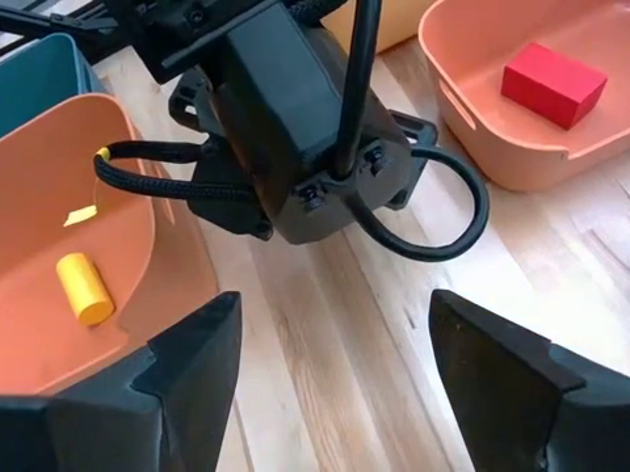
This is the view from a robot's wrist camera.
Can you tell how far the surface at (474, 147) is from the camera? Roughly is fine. From the viewpoint of this photo, the surface at (474, 147) is 0.30 metres away.
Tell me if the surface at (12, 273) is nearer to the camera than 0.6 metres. yep
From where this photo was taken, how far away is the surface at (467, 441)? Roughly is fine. In this image, the depth of the surface at (467, 441) is roughly 0.09 metres.
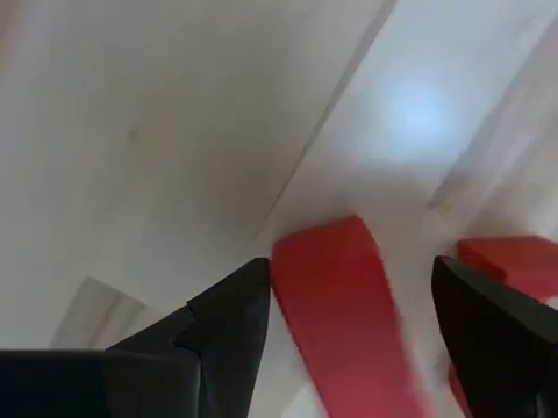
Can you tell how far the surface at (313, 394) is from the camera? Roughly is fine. From the viewpoint of this photo, the surface at (313, 394) is 0.14 metres away.
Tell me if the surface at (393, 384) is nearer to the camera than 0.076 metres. nope
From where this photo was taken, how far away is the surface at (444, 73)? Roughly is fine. In this image, the depth of the surface at (444, 73) is roughly 0.12 metres.
